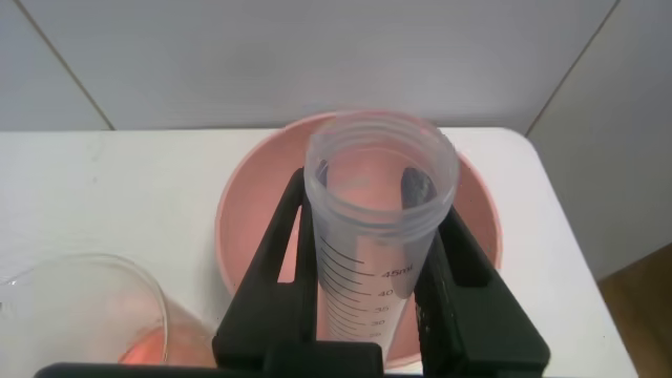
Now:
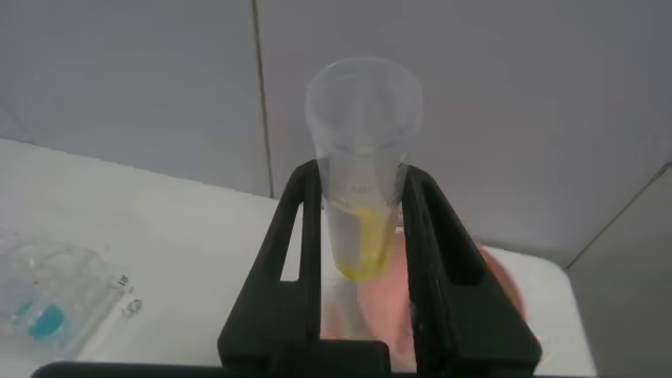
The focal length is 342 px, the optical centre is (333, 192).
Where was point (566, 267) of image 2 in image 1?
[527, 132]
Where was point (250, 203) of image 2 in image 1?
[75, 143]
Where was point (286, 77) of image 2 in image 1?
out of view
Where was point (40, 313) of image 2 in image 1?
out of view
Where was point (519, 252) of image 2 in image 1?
[465, 126]
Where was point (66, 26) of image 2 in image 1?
out of view
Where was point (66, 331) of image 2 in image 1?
out of view
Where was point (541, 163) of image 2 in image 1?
out of view
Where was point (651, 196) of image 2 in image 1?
out of view
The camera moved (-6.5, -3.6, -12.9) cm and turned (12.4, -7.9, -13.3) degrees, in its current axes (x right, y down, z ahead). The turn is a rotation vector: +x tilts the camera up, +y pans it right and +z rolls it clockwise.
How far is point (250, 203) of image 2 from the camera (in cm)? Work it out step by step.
Same point in image 1: (75, 143)
Lens distortion: small
Corrected for the turn = (75, 143) rotated by (-12.4, 7.9, 13.3) degrees = (155, 171)
Parallax in x = 155 - 250 = -95 px
Pixels from centre = 155 - 333 = -178 px
Depth = (focal length · move right - pixels from centre · move ahead) / parallax = (342 · (-6.5) - (-178) · (-12.9)) / (-95) = (-2223 - 2296.2) / (-95) = -4519.2 / (-95) = 47.6 cm
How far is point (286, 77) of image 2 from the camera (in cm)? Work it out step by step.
Same point in image 1: out of view, so can't triangulate
Estimated depth ≈ 34.6 cm
